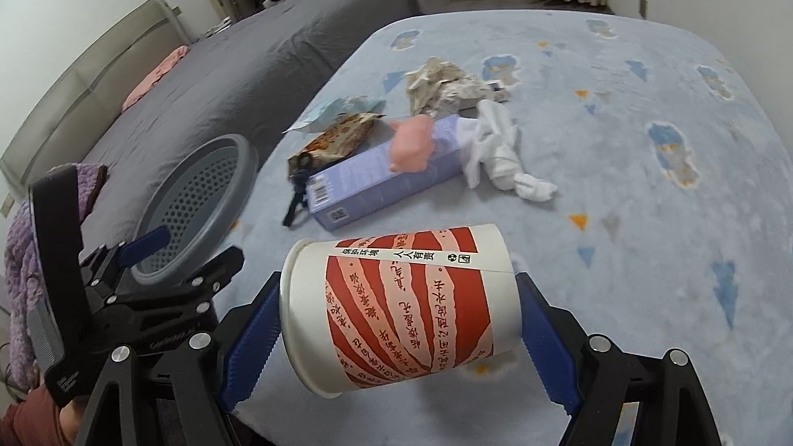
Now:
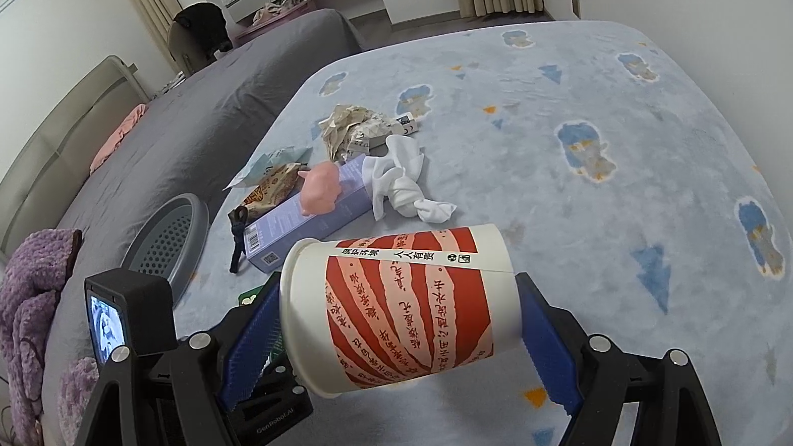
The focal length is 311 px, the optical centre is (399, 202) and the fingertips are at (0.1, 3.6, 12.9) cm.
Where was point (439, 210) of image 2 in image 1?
[541, 187]
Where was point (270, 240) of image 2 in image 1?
[342, 194]
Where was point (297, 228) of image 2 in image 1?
[378, 184]
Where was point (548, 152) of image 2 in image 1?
[640, 148]
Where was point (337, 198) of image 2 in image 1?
[430, 157]
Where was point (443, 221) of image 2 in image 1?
[541, 201]
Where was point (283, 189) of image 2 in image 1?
[354, 140]
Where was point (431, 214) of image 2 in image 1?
[533, 191]
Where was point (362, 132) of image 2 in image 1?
[455, 91]
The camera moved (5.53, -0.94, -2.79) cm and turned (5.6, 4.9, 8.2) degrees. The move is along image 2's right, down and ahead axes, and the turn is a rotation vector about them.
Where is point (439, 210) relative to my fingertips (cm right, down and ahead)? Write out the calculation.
Match in image 1: (541, 187)
Lens distortion: too large to triangulate
Estimated depth ≈ 25.6 cm
Right of the camera = (x - centre x) · depth / focal length = (439 - 399) · 25.6 / 311 = 3.3 cm
Down from the camera = (y - centre y) · depth / focal length = (210 - 202) · 25.6 / 311 = 0.7 cm
Offset = (right, down, depth) - fingertips = (3.3, 0.7, 25.6) - (0.1, 3.6, 12.9) = (3.2, -2.9, 12.7) cm
If I closed now, would that point be between the fingertips? no
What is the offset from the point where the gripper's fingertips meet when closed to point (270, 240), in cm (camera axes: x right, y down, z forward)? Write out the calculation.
Match in image 1: (342, 194)
Lens distortion: too large to triangulate
Estimated depth ≈ 27.4 cm
Right of the camera ≈ -12.3 cm
Down from the camera ≈ 3.5 cm
Offset = (right, down, depth) - fingertips = (-12.3, 3.5, 27.4) - (0.1, 3.6, 12.9) = (-12.4, -0.1, 14.5) cm
If I closed now, would that point be between the fingertips? no
